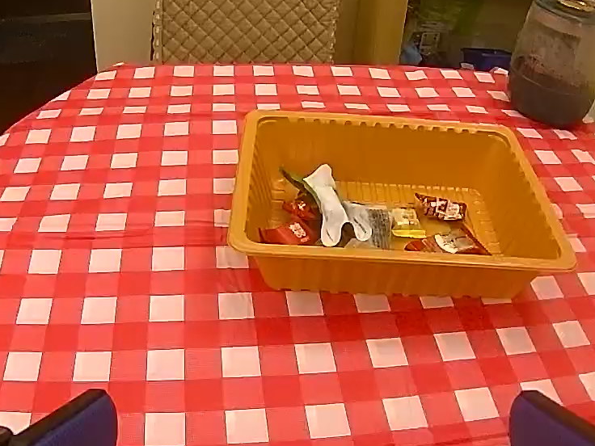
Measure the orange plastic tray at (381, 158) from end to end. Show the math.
Real size ≈ 27.3 cm
Opposite edges: (233, 198), (556, 214)
Size in pixels = √((556 - 233)² + (214 - 198)²) = 323 px
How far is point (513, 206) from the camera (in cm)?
54.7
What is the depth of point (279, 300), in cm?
48.2
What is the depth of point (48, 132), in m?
0.650
